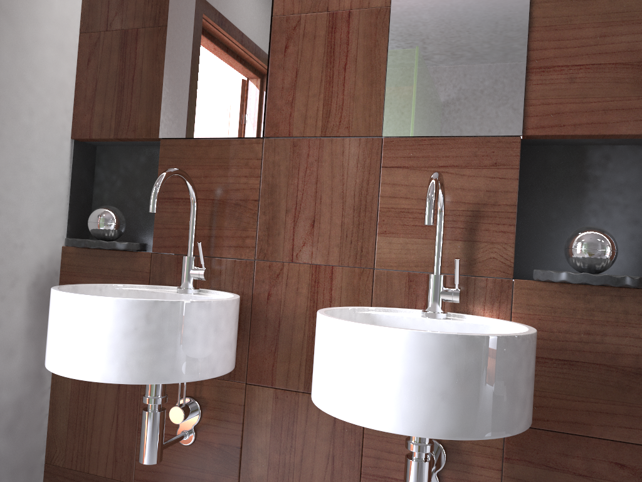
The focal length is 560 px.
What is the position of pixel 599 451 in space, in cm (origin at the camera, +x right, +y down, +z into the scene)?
(58, 44, 116)

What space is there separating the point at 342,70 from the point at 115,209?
2.42 feet

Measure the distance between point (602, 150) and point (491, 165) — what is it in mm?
273

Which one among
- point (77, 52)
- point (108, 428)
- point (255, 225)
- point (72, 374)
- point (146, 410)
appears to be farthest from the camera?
point (77, 52)

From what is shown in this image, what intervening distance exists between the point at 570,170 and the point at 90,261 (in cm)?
131

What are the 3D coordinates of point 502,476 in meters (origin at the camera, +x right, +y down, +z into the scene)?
(0.40, 0.51, 1.22)

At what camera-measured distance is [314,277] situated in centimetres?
138

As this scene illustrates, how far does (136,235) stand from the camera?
1697 mm

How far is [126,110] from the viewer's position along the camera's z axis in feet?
5.21

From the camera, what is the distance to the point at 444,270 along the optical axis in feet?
4.19

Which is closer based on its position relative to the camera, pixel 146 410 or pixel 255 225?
pixel 146 410

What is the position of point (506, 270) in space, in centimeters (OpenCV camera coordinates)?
(41, 7, 123)

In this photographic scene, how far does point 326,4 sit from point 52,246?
102 cm

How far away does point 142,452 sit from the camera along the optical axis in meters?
1.30

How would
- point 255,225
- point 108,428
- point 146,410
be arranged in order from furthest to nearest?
point 108,428 → point 255,225 → point 146,410

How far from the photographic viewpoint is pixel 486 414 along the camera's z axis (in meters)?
0.89

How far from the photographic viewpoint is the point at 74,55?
165cm

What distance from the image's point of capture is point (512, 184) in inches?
48.7

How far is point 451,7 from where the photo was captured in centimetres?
130

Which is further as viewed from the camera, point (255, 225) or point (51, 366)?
point (255, 225)

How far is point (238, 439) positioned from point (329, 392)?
1.84 feet

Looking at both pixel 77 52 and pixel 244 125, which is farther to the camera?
pixel 77 52

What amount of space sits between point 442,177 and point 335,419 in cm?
63
